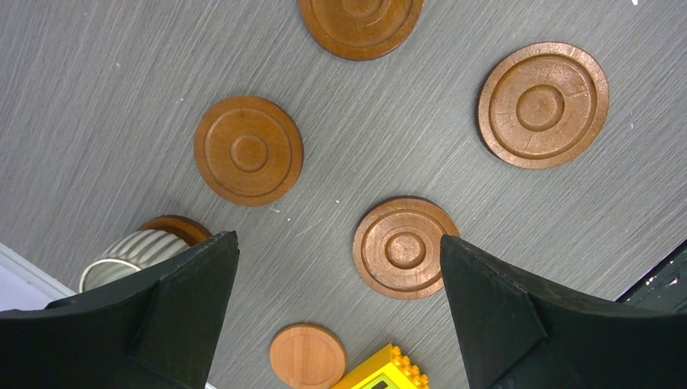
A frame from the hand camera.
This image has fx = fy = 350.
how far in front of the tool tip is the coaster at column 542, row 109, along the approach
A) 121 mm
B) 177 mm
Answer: B) 177 mm
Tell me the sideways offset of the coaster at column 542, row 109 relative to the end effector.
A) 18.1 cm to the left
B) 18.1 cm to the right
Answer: B) 18.1 cm to the right
